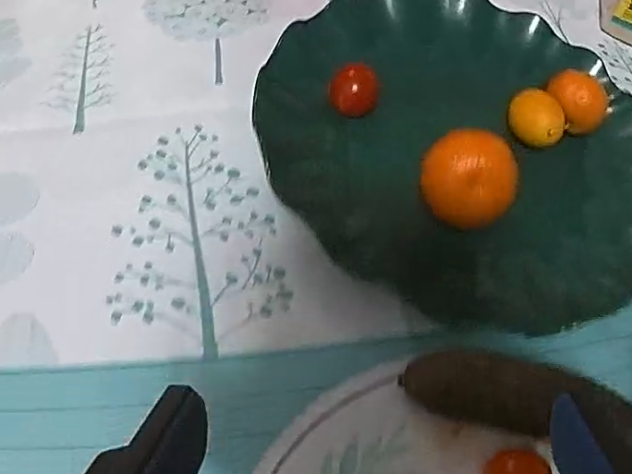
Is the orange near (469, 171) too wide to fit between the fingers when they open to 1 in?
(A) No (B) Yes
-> B
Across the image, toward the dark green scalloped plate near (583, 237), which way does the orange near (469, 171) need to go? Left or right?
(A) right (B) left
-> A
